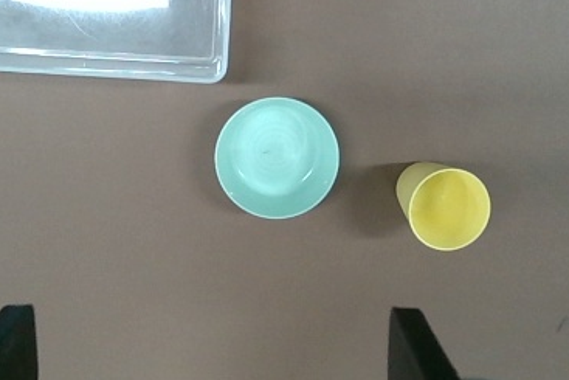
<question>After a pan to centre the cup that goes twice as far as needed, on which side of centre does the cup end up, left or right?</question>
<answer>left</answer>
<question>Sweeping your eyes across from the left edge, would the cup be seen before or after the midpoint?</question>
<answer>after</answer>
